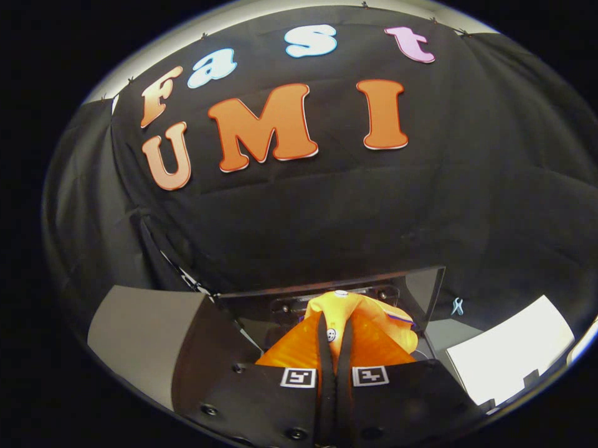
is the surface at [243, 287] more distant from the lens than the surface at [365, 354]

yes

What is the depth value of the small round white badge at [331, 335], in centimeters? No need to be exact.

10 cm

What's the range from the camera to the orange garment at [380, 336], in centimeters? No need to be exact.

9 cm

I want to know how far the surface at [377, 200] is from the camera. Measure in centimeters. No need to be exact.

72 cm

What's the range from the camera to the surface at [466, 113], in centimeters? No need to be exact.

47 cm

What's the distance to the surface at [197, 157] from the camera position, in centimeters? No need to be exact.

69 cm

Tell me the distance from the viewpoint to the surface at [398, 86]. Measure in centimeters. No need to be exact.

48 cm

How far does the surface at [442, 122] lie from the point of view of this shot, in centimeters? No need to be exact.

52 cm

